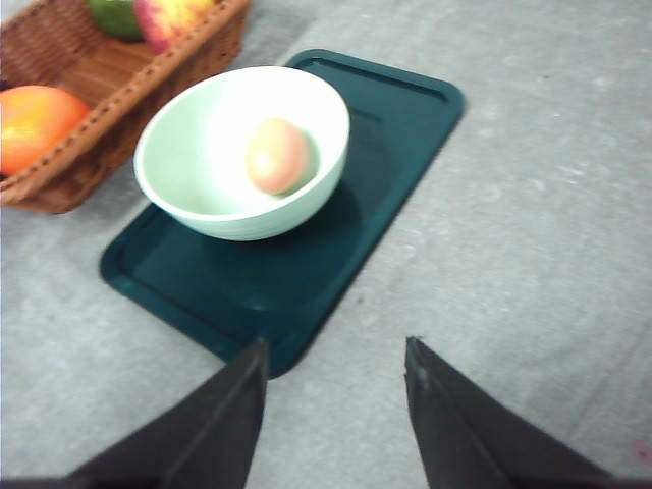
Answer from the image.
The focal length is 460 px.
Query: Point column 21, row 67 from point column 248, row 102, distance, in centimetres? No need to be exact. Number only.
Result: 24
Query: Point column 441, row 137 from point column 432, row 57, distance, in centimetres? No need to be exact. Number only.
Result: 10
Query: Point column 329, row 149 from point column 17, row 113, distance, in centimetres? No need to be exact. Number only.
Result: 22
Query: Which one is more in the foreground, point column 17, row 113 or point column 432, row 57?
Result: point column 17, row 113
